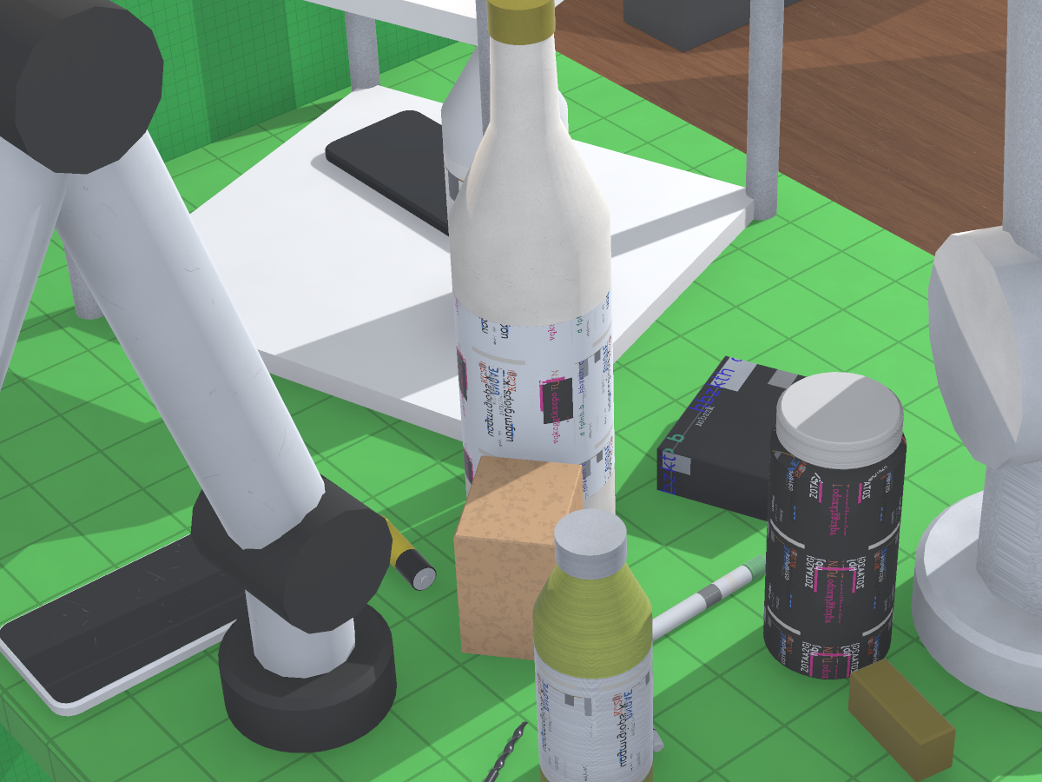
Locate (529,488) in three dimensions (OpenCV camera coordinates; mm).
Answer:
(4, 46, 1081)

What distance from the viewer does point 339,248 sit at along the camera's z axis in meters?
1.367

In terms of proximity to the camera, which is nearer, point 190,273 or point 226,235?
point 190,273

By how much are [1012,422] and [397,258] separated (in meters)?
0.493

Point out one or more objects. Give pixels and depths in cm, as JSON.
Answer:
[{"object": "bottle", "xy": [533, 273], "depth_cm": 103.9}, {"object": "block", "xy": [901, 719], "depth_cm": 101.6}]

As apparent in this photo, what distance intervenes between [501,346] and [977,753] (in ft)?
0.941

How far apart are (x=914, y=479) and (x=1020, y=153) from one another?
28.7 centimetres

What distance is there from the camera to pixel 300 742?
1.040m

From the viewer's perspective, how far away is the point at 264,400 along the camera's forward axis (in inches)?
36.95

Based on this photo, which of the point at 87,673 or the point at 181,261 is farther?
the point at 87,673

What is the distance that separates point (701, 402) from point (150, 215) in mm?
431

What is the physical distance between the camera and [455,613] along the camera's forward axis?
112.2 cm

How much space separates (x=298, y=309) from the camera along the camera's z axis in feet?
4.317

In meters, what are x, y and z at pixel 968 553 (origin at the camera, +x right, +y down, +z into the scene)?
(0.215, 0.078, 1.092)

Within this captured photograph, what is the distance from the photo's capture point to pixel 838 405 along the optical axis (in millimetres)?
1011

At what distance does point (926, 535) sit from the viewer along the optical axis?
3.624ft

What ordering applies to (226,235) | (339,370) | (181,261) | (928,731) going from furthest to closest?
(226,235) → (339,370) → (928,731) → (181,261)

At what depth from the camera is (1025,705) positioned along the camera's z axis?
1049 mm
